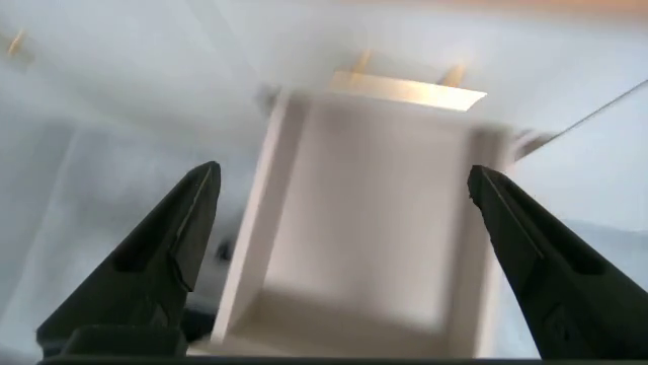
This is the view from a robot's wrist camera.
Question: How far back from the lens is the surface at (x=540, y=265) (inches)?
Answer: Approx. 3.5 in.

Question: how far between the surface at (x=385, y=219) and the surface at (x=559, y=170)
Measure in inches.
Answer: Approx. 10.8 in.

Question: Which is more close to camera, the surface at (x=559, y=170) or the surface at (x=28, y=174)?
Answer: The surface at (x=559, y=170).

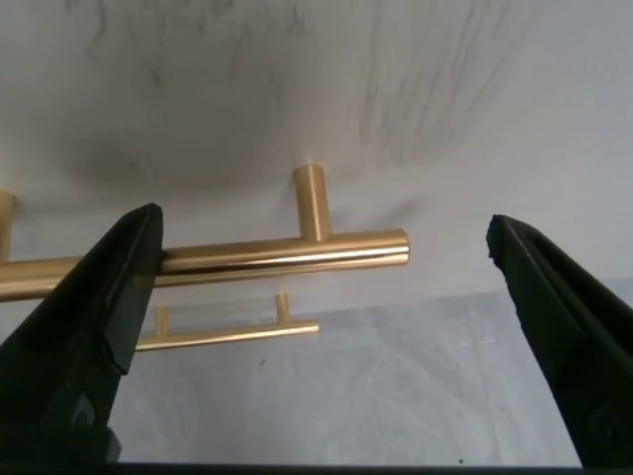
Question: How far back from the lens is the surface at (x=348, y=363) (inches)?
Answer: Approx. 19.2 in.

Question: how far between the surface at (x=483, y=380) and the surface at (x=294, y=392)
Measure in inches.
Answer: Approx. 8.5 in.

